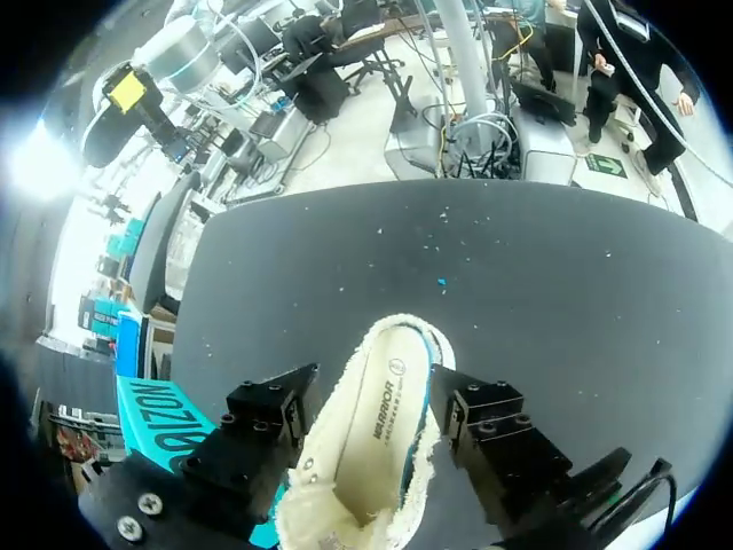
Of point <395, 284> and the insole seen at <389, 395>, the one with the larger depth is point <395, 284>.
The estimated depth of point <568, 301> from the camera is 15.8 centimeters.
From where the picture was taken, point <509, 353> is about 17.0 centimeters away.
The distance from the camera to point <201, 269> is 41.3 centimeters.
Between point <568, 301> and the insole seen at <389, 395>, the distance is 16.5 centimeters.
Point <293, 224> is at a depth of 31.4 centimeters.
